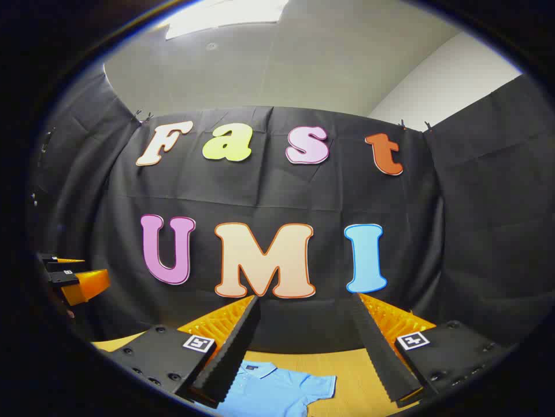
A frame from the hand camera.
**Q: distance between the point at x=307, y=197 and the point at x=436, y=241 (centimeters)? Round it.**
about 66 centimetres

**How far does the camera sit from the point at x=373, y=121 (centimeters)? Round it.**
about 93 centimetres

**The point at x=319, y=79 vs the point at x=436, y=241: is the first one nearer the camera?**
no

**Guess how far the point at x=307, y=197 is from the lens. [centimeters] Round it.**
about 71 centimetres

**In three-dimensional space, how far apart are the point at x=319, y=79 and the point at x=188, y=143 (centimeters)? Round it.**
about 226 centimetres

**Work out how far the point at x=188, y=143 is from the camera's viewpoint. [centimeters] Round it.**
about 79 centimetres

